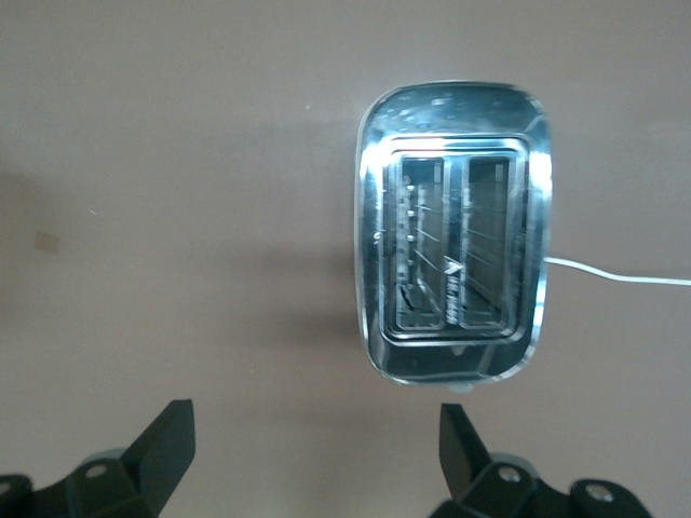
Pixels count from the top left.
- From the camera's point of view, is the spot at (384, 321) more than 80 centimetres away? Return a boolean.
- false
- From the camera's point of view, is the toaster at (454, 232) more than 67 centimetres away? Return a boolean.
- false
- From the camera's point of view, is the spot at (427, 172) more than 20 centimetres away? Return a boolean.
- true
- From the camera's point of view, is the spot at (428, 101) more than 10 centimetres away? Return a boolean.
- true
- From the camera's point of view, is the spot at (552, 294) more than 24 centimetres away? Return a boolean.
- true
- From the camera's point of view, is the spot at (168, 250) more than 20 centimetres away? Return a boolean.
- true
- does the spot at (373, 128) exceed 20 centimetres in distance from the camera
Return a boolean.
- true
